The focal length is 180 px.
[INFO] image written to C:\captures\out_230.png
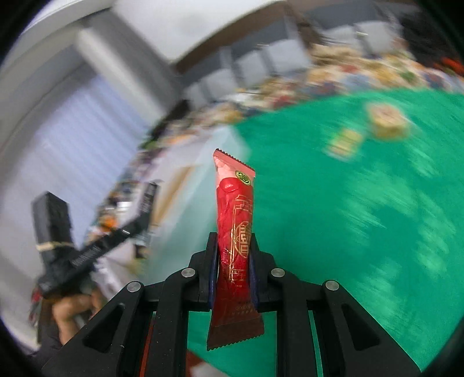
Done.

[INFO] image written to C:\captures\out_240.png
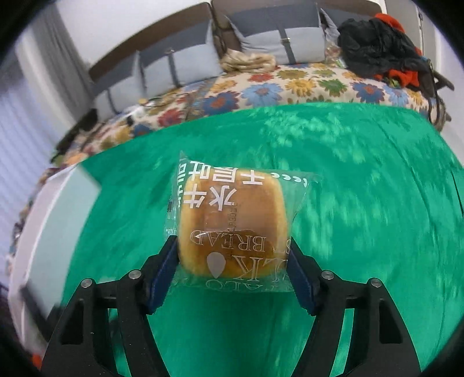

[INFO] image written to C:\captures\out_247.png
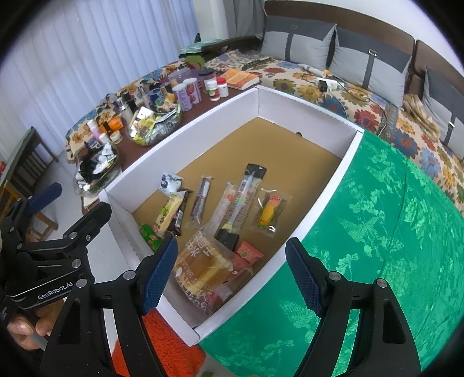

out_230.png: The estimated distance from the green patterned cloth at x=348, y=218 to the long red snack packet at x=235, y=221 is 21.7cm.
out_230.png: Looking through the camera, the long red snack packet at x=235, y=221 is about 11.3cm away.
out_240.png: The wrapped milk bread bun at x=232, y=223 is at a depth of 9.6cm.
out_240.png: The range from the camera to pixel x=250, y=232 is 9.5cm.
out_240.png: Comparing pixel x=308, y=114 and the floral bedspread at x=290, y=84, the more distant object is the floral bedspread at x=290, y=84.
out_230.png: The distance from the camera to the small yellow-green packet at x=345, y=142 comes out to 31.4cm.
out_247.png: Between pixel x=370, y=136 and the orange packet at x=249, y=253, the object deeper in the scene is pixel x=370, y=136.
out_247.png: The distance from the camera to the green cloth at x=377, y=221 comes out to 27.9cm.
